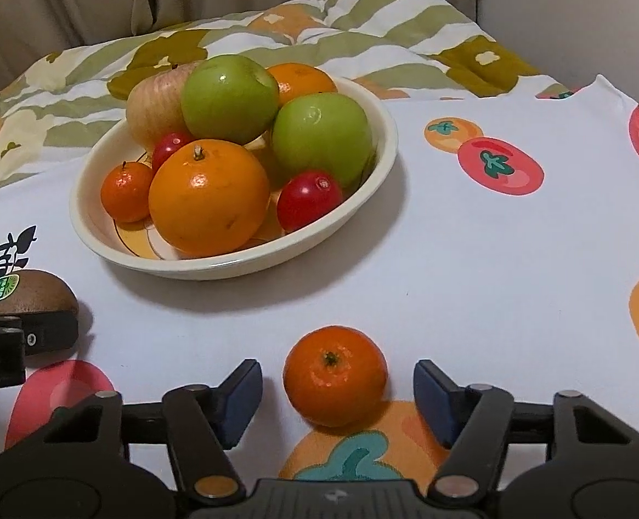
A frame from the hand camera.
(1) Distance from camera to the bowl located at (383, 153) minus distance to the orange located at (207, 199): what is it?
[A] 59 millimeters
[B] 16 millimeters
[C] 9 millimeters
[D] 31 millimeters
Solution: [D] 31 millimeters
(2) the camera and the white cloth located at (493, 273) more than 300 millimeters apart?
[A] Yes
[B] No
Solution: [B] No
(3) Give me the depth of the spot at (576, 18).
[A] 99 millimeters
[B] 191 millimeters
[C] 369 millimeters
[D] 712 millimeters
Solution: [D] 712 millimeters
